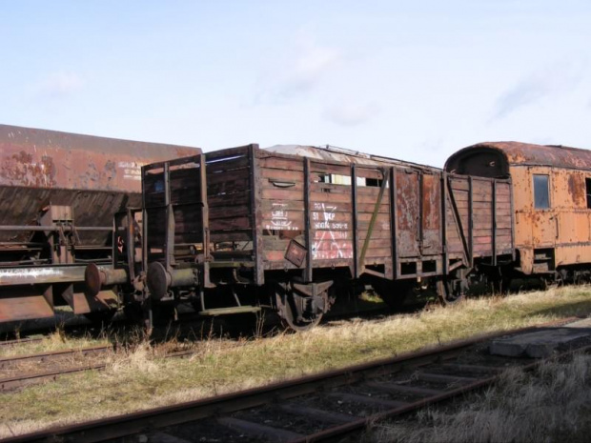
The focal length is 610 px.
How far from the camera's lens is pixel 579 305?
1213 cm

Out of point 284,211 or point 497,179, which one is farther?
point 497,179

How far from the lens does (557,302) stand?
12.9 meters

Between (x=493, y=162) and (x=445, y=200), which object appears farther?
(x=493, y=162)

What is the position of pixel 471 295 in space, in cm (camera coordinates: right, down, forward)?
(443, 187, 1535)

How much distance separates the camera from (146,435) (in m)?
4.60

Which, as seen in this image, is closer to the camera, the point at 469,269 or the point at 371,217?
the point at 371,217

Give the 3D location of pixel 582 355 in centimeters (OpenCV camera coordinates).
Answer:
(312, 146, 661)

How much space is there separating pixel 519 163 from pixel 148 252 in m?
8.77

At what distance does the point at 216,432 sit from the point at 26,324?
28.9 feet

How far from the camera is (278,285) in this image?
9.12m

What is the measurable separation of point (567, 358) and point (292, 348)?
140 inches

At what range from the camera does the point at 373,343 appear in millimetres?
8953

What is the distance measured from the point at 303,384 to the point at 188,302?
370 centimetres

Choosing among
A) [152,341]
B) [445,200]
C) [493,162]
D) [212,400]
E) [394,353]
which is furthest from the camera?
[493,162]

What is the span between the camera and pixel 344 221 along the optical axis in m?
9.58

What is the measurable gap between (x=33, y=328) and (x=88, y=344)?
2.94 meters

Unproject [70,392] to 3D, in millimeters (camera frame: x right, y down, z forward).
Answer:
(-2447, 1862, 6609)

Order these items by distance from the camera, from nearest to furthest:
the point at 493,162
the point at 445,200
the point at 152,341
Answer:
the point at 152,341
the point at 445,200
the point at 493,162

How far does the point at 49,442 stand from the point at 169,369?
3250 mm

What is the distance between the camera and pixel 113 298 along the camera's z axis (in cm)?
1021

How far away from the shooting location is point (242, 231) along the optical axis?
8.33 meters

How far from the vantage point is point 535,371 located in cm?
632
